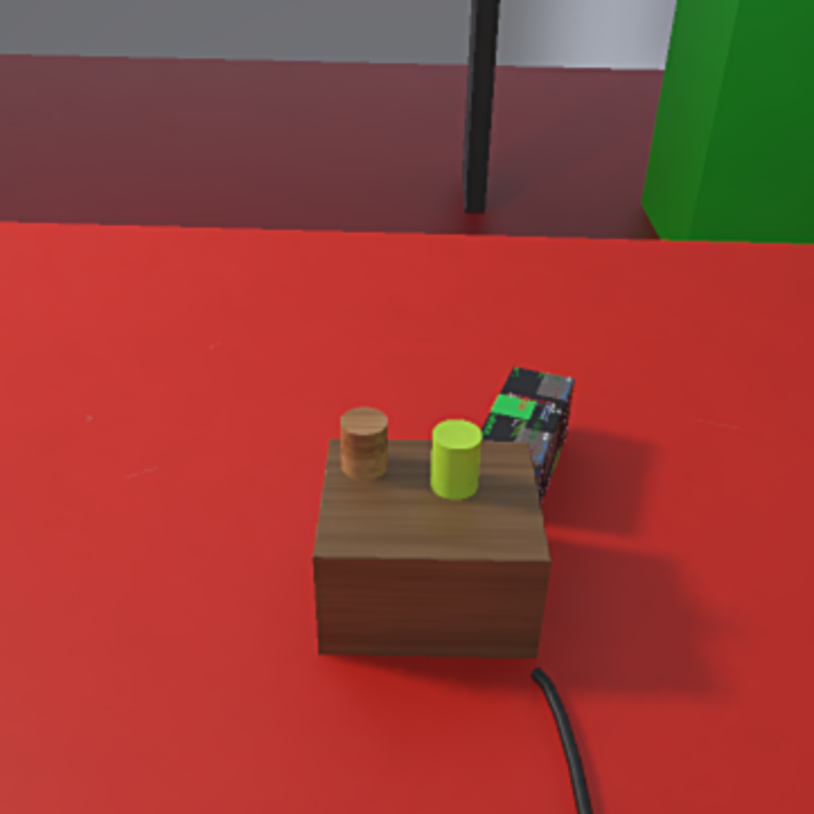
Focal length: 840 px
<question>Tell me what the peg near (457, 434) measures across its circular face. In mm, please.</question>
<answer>approx. 18 millimeters</answer>
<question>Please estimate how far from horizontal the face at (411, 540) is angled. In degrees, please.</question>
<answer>approx. 0°</answer>
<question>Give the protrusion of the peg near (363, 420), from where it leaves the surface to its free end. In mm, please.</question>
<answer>approx. 21 millimeters</answer>
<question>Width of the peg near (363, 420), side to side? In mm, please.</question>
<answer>approx. 18 millimeters</answer>
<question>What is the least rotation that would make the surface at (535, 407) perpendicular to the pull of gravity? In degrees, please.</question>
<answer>approx. 0°</answer>
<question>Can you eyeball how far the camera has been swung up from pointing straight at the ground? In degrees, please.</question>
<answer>approx. 55°</answer>
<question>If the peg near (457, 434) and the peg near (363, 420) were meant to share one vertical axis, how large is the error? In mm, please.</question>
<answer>approx. 36 millimeters</answer>
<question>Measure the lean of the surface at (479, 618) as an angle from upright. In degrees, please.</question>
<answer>approx. 0°</answer>
